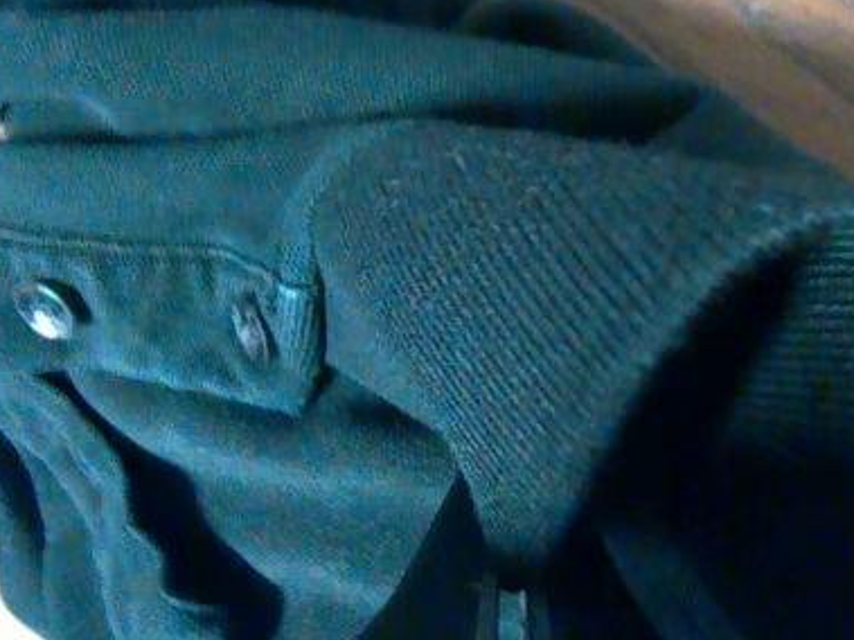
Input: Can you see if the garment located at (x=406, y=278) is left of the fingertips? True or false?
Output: true
